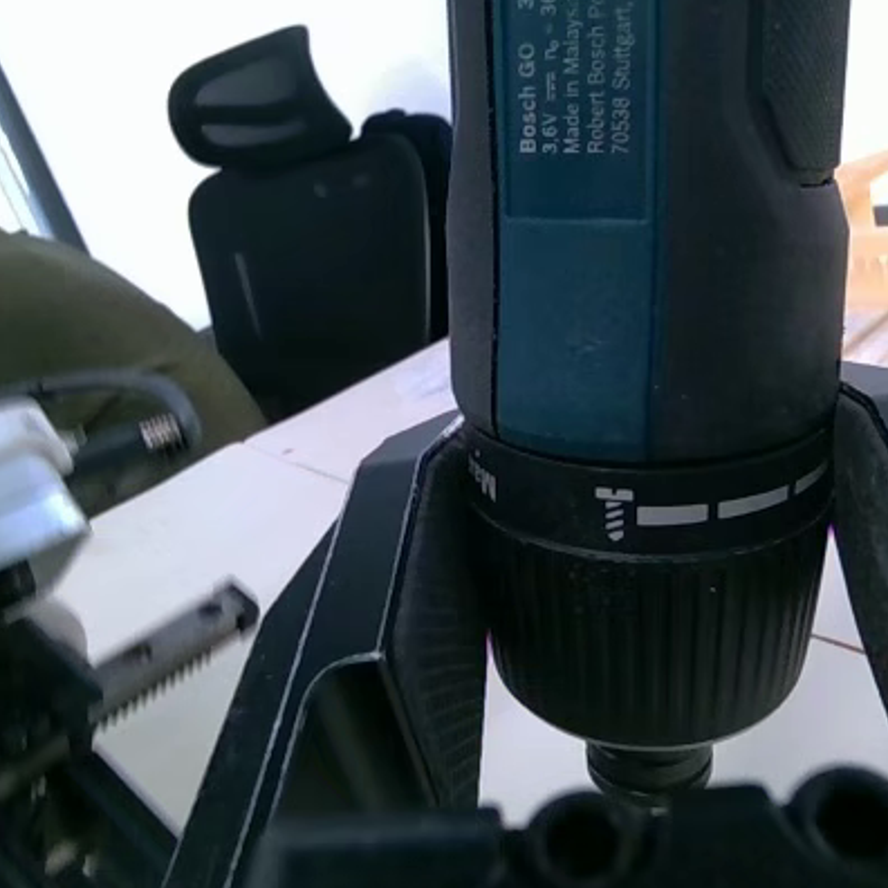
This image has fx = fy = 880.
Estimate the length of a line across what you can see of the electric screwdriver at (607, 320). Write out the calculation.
True span ≈ 3.5 cm
Endpoints: (451, 320), (842, 320)
Span in pixels = 842 - 451 = 391 px
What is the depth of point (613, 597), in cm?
7.8
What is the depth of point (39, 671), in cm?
16.6
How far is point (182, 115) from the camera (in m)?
1.125
